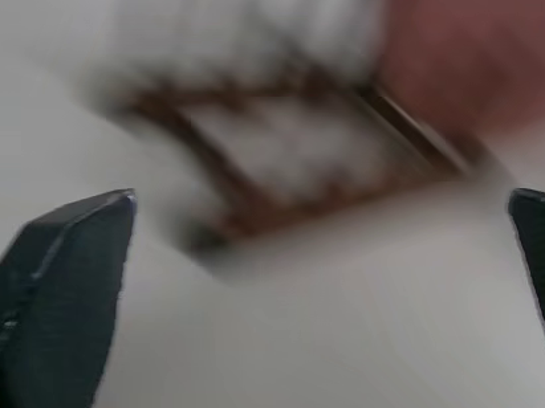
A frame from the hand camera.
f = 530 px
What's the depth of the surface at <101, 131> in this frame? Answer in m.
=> About 0.25 metres.
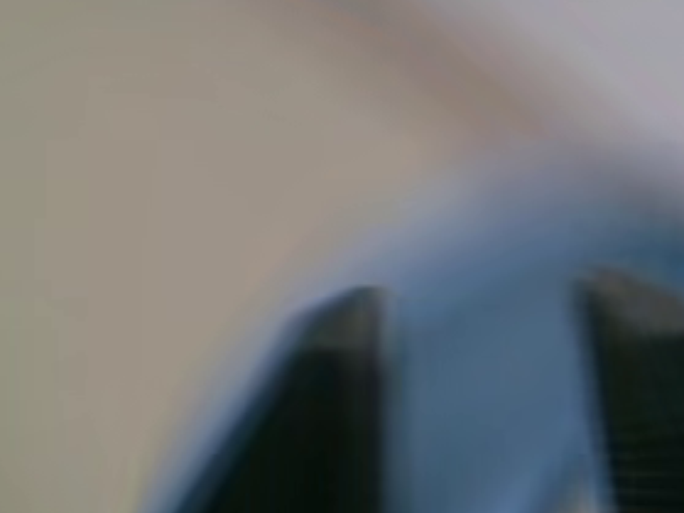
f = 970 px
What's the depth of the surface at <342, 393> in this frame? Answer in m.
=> About 0.07 metres.
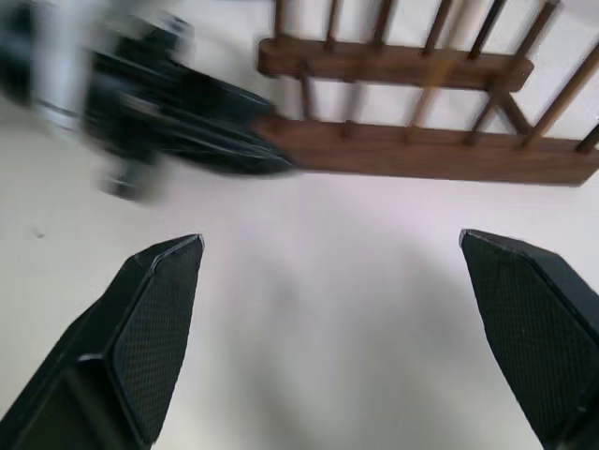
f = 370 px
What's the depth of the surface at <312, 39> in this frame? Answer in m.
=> About 0.27 metres.
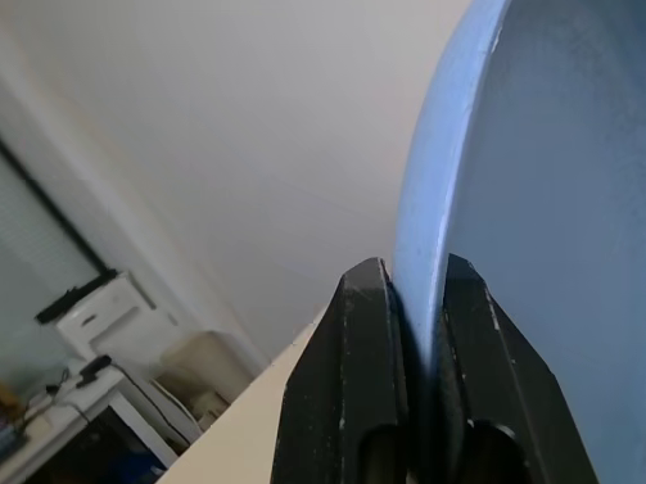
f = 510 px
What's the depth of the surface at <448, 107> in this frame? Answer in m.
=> About 0.08 metres.
